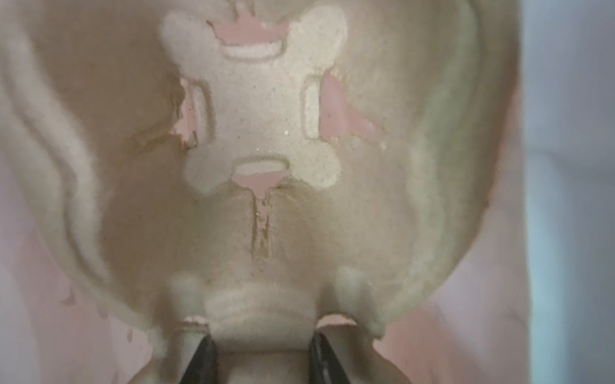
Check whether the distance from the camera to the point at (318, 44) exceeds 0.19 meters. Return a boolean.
False
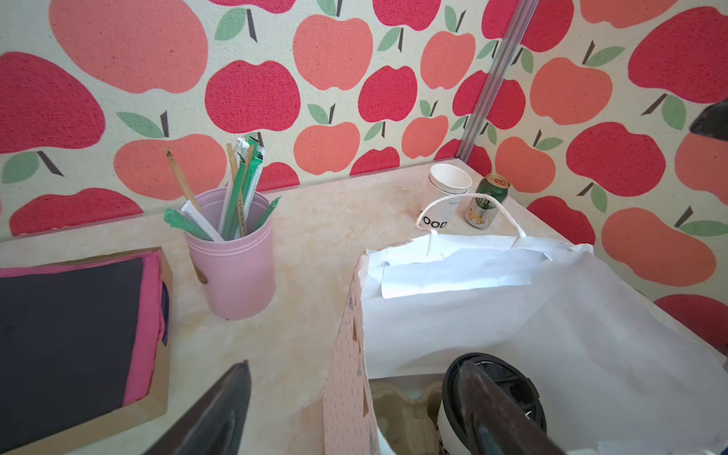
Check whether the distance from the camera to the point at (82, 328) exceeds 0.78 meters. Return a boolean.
False
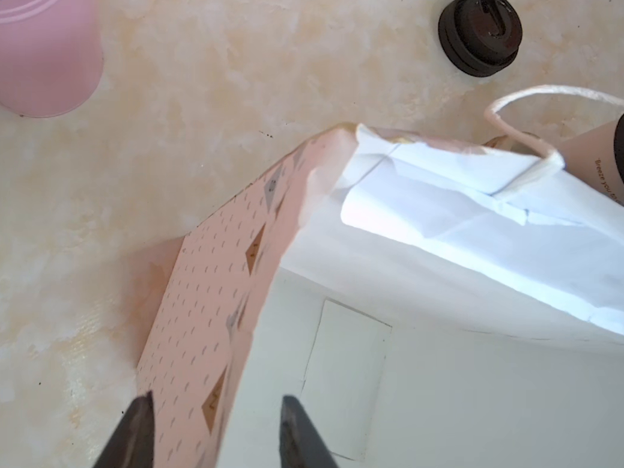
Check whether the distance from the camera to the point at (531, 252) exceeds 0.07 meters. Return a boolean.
True
